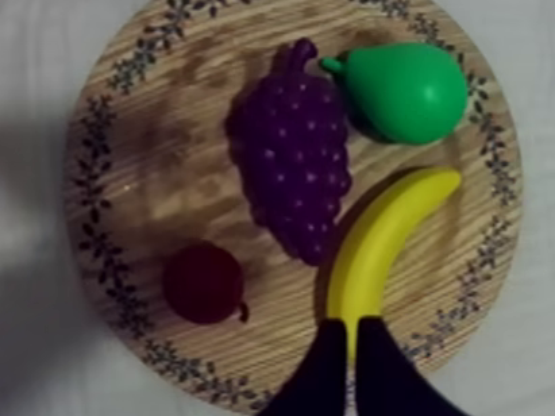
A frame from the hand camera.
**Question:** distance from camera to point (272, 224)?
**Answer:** 336 mm from the camera.

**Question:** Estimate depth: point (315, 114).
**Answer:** Somewhere near 322 mm.

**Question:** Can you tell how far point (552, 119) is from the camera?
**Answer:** Close to 402 mm.

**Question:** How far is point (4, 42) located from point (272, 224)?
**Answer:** That's roughly 239 mm.

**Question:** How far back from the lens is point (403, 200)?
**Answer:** Somewhere near 350 mm.

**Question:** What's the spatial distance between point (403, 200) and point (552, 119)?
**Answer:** Looks like 175 mm.

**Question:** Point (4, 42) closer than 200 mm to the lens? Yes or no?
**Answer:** no

